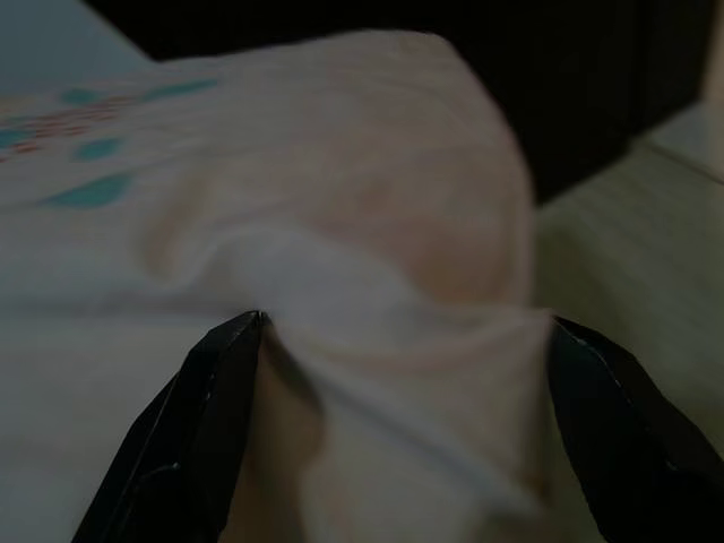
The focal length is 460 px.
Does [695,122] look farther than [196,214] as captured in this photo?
Yes

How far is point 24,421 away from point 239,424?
0.044 meters

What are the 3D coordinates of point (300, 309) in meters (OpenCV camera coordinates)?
(-0.013, 0.009, 0.101)

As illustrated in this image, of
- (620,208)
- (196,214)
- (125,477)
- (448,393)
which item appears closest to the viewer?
(125,477)

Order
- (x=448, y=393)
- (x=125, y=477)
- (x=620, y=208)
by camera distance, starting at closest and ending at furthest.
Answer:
(x=125, y=477) < (x=448, y=393) < (x=620, y=208)

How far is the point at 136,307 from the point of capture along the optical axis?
102 mm

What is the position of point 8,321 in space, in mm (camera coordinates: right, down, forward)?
(-81, 13, 104)

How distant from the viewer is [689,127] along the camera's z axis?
34.53 inches

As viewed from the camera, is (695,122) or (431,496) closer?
(431,496)

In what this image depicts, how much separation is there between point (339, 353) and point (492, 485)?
1.45 inches

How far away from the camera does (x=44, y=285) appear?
105 millimetres

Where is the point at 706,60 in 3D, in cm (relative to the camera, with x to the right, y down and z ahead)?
(66.6, -39.7, 86.9)

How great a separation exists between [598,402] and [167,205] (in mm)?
110

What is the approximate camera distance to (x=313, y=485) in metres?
0.084

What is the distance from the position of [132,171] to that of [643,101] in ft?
3.199

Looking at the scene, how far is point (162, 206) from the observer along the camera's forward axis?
0.122m

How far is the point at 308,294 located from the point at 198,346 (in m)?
0.028

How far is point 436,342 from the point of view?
9.1 cm

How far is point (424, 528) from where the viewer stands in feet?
0.257

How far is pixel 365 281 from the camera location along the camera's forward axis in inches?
3.90

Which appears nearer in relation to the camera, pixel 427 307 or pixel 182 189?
pixel 427 307

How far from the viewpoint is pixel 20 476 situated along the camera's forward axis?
0.083m

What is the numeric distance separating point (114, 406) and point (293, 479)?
40 mm
